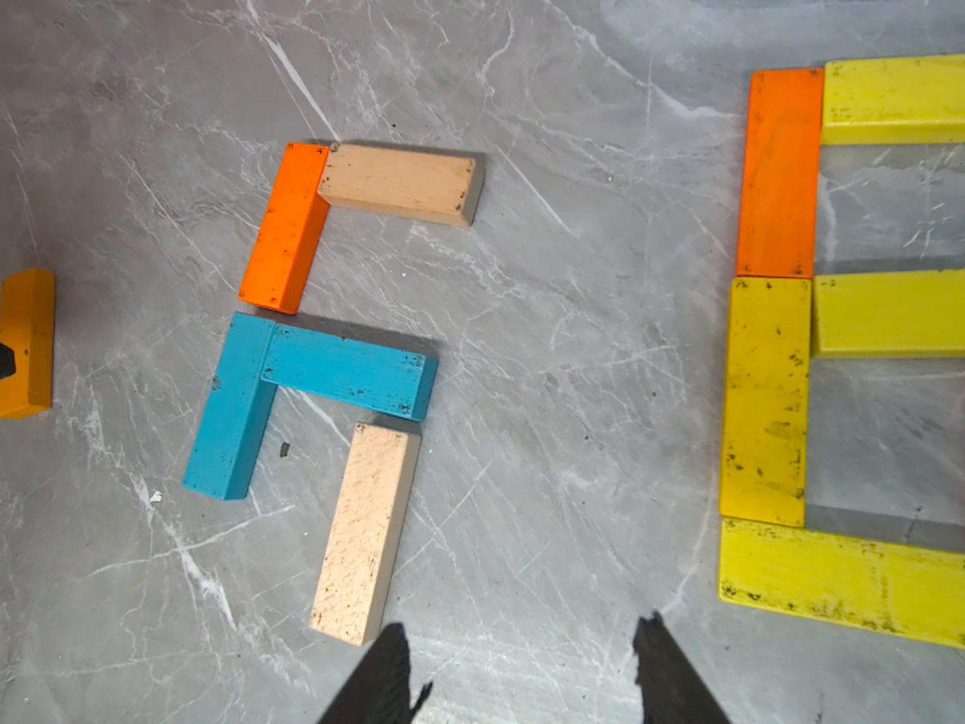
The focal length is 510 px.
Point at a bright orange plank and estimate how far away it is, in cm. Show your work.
Pixel: (287, 226)
Opposite edges: (266, 308), (318, 145)
Size in pixels = √((318 - 266)² + (308 - 145)²) = 171 px
Real size ≈ 8.9 cm
Distance from the camera = focal length × real size / size in pixels = 510 × 8.9 / 171 = 26.5 cm
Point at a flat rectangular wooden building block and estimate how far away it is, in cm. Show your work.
Pixel: (960, 312)
Opposite edges: (959, 270), (962, 356)
Size in pixels = √((962 - 959)² + (356 - 270)²) = 86 px
Real size ≈ 3.1 cm
Distance from the camera = focal length × real size / size in pixels = 510 × 3.1 / 86 = 18.4 cm
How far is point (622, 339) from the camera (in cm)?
23.3
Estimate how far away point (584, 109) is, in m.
0.26
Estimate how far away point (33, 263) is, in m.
0.35
